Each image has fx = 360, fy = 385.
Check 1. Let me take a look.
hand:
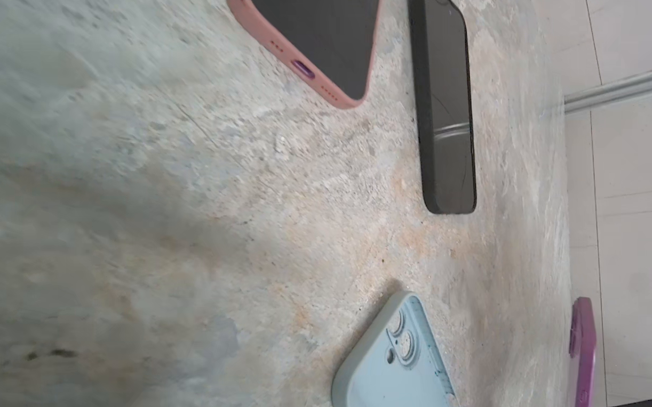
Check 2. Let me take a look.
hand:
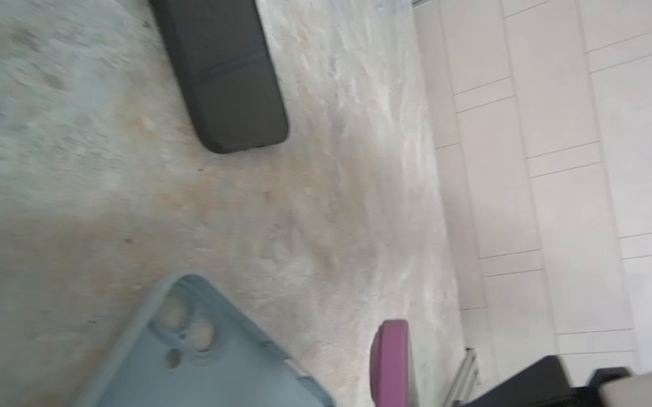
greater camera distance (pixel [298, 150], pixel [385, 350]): pixel [298, 150]
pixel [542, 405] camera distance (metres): 0.130
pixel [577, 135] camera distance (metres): 0.631
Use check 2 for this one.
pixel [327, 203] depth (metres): 0.295
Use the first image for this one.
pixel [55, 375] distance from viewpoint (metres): 0.095
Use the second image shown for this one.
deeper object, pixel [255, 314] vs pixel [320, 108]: pixel [320, 108]
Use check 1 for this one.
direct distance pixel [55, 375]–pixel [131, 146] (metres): 0.059
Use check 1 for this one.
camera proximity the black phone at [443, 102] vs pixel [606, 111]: black phone at [443, 102]
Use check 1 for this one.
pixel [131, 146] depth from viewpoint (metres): 0.115
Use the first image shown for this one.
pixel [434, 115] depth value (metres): 0.237
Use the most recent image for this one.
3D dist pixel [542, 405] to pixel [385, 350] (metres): 0.104
